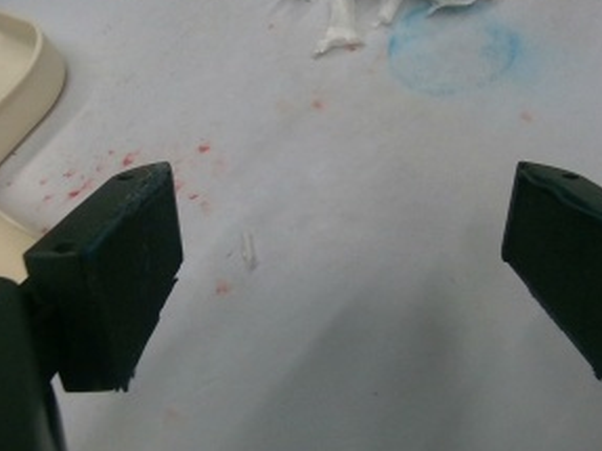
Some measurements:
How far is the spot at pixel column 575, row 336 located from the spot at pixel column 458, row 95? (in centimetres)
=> 9.6 cm
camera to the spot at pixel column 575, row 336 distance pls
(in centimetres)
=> 8.1 cm
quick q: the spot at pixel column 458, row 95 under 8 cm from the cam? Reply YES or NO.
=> NO
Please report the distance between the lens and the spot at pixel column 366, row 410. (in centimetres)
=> 11.6 cm
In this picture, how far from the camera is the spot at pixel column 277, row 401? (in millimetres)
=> 123 mm
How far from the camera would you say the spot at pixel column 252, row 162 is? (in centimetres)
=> 16.3 cm
